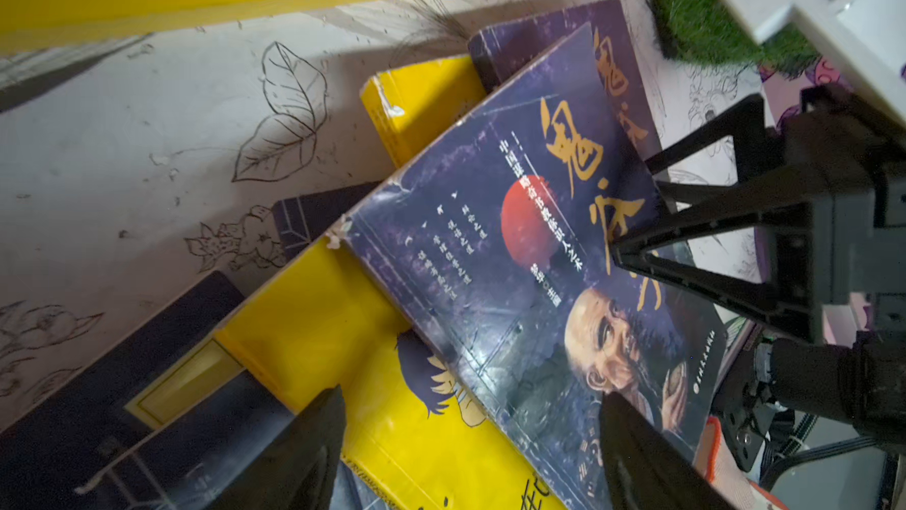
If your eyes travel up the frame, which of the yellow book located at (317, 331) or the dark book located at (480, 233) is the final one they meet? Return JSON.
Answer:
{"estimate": "the dark book"}
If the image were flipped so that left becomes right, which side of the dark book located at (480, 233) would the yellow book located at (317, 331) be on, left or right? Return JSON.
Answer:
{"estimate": "right"}
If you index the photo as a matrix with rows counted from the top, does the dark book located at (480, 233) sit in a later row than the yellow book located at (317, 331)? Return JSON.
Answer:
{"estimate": "no"}
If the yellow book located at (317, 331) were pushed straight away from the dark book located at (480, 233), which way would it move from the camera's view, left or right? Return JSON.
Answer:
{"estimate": "left"}
